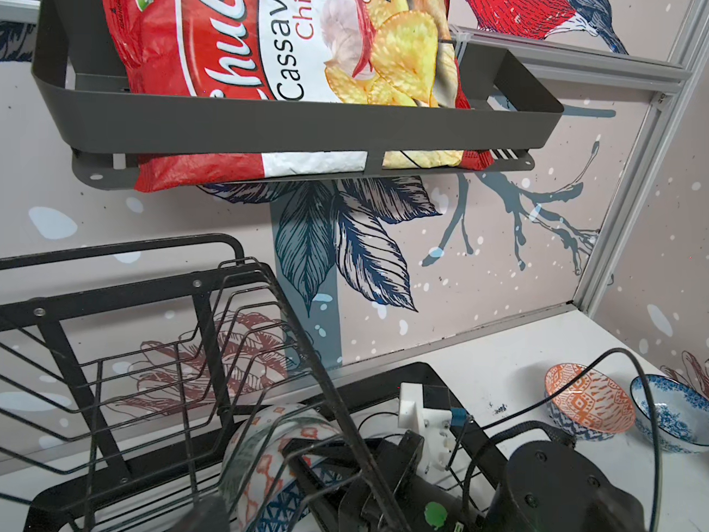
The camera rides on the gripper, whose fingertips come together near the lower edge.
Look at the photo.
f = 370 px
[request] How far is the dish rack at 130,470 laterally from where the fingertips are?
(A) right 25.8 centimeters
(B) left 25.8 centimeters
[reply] (B) left 25.8 centimeters
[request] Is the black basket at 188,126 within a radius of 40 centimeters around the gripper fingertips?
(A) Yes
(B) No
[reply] (A) Yes
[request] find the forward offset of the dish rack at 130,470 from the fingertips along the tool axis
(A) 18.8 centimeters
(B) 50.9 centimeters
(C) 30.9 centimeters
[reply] (A) 18.8 centimeters
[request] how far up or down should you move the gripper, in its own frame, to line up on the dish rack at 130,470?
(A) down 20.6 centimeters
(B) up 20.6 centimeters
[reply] (A) down 20.6 centimeters
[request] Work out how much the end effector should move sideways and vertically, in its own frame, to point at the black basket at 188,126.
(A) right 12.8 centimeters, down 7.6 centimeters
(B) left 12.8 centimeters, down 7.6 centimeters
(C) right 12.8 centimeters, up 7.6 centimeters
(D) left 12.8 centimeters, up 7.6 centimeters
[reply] (D) left 12.8 centimeters, up 7.6 centimeters
